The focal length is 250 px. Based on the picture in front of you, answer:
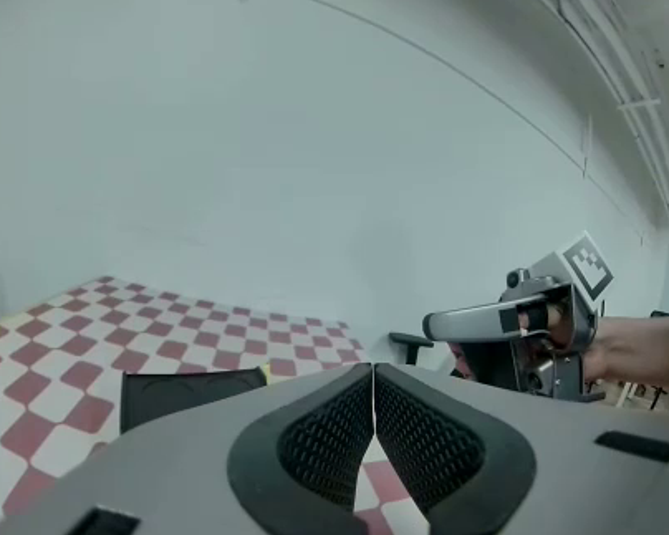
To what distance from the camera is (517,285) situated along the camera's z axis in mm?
217

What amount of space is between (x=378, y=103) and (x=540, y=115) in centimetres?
123.7

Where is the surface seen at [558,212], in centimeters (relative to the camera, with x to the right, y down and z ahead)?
(156.1, -35.0, 130.4)

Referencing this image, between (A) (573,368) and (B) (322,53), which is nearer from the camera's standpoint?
(A) (573,368)

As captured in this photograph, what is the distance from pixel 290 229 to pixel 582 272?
90.4 cm

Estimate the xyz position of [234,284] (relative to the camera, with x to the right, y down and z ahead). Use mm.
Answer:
(-385, 67, 954)

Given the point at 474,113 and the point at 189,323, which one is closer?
the point at 189,323

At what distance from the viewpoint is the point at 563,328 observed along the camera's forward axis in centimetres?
15.9

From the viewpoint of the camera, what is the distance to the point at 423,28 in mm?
885

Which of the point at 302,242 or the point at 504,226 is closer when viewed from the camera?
the point at 302,242

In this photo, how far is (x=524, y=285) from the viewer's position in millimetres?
197

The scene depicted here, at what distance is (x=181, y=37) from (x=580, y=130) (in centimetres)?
272.0

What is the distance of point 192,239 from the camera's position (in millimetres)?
890

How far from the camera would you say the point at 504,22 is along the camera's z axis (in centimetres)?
95.6

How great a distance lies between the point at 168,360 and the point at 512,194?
5.467ft

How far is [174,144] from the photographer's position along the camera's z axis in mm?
807

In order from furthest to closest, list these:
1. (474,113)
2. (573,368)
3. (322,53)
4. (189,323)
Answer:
(474,113)
(322,53)
(189,323)
(573,368)

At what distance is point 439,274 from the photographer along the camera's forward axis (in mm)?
1144

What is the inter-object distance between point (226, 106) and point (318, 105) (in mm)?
363

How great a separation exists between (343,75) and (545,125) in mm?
1431

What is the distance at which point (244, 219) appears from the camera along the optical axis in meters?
0.92

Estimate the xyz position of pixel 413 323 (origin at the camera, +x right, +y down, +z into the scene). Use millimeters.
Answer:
(374, 279, 1163)

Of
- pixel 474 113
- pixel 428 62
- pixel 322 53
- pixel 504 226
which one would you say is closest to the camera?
pixel 322 53
